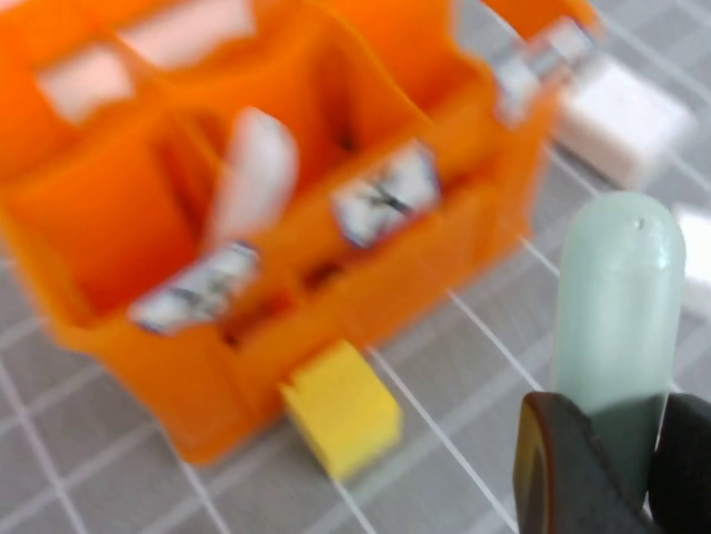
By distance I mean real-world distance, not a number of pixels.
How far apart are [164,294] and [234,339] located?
5.3cm

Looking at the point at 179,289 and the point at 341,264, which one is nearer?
the point at 179,289

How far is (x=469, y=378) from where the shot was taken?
1.028 feet

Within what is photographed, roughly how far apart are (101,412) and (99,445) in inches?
0.61

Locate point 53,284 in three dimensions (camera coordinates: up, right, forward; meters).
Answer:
(-0.002, -0.085, 0.193)

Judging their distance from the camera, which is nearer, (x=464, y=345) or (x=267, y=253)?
(x=267, y=253)

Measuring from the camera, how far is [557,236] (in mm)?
353

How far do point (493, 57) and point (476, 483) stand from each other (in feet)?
0.882

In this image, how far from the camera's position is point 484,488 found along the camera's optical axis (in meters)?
0.288

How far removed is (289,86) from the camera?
26.9 cm

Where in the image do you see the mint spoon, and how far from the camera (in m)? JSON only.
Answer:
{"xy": [617, 335], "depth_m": 0.101}

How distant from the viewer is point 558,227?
0.356 m

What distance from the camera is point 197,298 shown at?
0.192 meters

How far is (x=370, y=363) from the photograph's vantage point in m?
0.318

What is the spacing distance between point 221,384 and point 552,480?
17.9 cm

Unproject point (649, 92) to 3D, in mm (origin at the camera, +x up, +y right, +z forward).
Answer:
(104, 169, 384)

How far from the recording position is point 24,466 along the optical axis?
0.297 meters

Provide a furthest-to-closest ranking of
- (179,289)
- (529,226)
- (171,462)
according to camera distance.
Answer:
1. (529,226)
2. (171,462)
3. (179,289)
